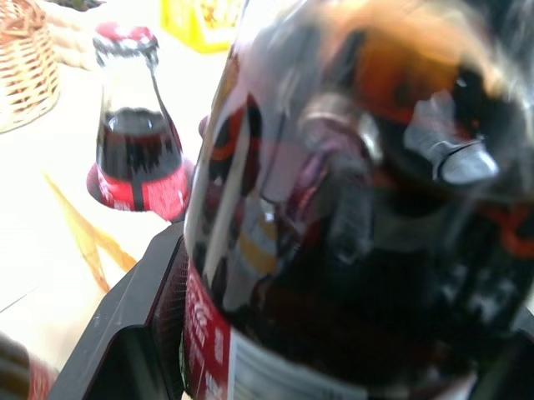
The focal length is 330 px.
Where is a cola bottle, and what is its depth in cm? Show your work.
Pixel: (143, 171)
Edges: (140, 27), (144, 210)
Span in pixels = √((144 - 140)² + (210 - 27)²) = 183 px
True span ≈ 9.5 cm
Distance from the camera = focal length · true span / span in pixels = 330 · 9.5 / 183 = 17.1 cm
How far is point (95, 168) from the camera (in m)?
0.191
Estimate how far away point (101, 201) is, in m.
0.185
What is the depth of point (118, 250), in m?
0.166
